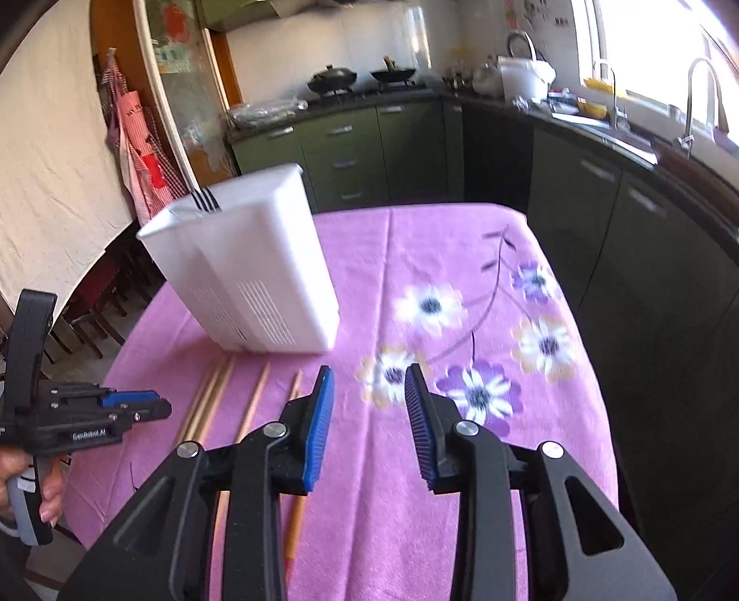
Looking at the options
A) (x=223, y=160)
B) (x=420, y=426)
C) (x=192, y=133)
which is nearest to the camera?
(x=420, y=426)

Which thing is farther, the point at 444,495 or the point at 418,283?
the point at 418,283

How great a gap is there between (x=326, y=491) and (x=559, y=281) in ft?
3.292

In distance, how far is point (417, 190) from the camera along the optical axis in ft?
5.948

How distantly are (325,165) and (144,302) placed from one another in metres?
1.661

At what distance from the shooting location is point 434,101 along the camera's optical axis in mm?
1387

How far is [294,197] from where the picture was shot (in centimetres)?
17.9

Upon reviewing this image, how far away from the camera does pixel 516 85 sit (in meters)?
0.847

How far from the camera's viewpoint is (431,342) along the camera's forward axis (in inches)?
10.05

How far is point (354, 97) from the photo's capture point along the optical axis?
1.461 metres

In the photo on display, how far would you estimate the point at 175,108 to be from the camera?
33.77 inches

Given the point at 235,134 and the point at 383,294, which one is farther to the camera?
the point at 235,134

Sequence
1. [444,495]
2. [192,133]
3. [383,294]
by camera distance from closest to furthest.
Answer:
1. [444,495]
2. [383,294]
3. [192,133]

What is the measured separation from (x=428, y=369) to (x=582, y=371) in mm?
143

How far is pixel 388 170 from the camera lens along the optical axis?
1684 mm

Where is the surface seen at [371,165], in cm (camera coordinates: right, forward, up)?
(1.2, 165.1, 83.0)

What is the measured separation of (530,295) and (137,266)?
2389 millimetres

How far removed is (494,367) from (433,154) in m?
1.735

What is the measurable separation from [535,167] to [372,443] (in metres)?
1.020

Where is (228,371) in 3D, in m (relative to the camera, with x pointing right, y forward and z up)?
(-0.143, 0.265, -0.072)

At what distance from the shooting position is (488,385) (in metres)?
0.214

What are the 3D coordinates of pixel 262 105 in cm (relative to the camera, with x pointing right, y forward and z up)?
(-63.5, 137.0, 117.4)

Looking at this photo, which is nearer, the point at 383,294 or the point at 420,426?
the point at 420,426
